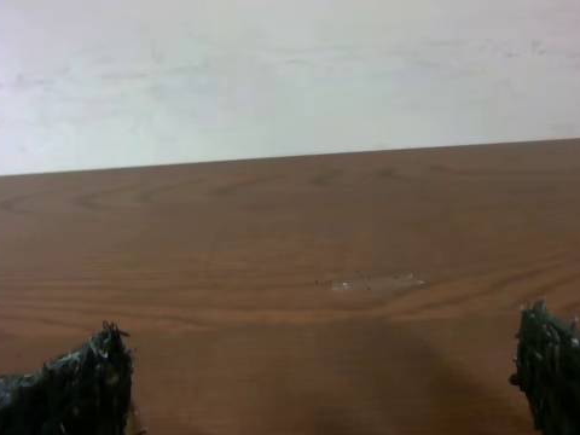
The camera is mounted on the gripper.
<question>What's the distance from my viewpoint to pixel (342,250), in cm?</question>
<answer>39.7 cm.</answer>
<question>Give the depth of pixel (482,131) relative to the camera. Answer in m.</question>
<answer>0.577 m.</answer>
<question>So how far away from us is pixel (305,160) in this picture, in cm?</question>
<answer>59.7 cm.</answer>
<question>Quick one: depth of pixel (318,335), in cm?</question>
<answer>30.9 cm.</answer>
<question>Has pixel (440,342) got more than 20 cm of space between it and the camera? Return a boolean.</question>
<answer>True</answer>
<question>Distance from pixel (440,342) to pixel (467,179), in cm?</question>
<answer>28.0 cm.</answer>
